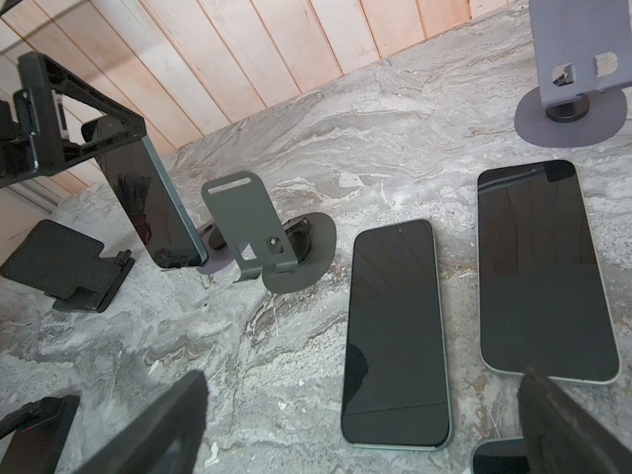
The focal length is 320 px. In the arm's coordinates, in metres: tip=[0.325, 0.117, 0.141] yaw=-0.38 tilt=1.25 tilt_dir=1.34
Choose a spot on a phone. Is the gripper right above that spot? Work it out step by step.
Phone: at (395, 383)
Going straight down, the gripper lands at: (455, 451)
Offset right in the picture ≈ -0.030 m
Offset up in the picture ≈ 0.034 m
Picture right, in the arm's axes = (cos(yaw), sin(yaw)) = (cos(-0.38), sin(-0.38)) = (0.929, -0.371)
Picture up, in the arm's axes = (-sin(yaw), cos(yaw)) = (0.371, 0.929)
Move = offset right × picture right + offset up × picture up = -0.030 × (0.929, -0.371) + 0.034 × (0.371, 0.929) = (-0.015, 0.043) m
Goal = tip + move = (0.325, 0.117) + (-0.015, 0.043) = (0.310, 0.160) m
Distance to move = √((-0.015)² + 0.043²) = 0.046 m
Lined up (within 0.02 m)? 0.046 ≥ 0.02, so no
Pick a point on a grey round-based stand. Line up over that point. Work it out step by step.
Grey round-based stand: at (582, 132)
Going straight down, the gripper lands at: (455, 451)
Offset right in the picture ≈ 0.147 m
Offset up in the picture ≈ 0.193 m
Picture right, in the arm's axes = (cos(yaw), sin(yaw)) = (cos(-0.38), sin(-0.38)) = (0.929, -0.371)
Picture up, in the arm's axes = (-sin(yaw), cos(yaw)) = (0.371, 0.929)
Move = offset right × picture right + offset up × picture up = 0.147 × (0.929, -0.371) + 0.193 × (0.371, 0.929) = (0.208, 0.125) m
Goal = tip + move = (0.325, 0.117) + (0.208, 0.125) = (0.533, 0.242) m
Distance to move = √(0.208² + 0.125²) = 0.243 m
Lined up before the move (within 0.02 m)? 0.243 ≥ 0.02, so no
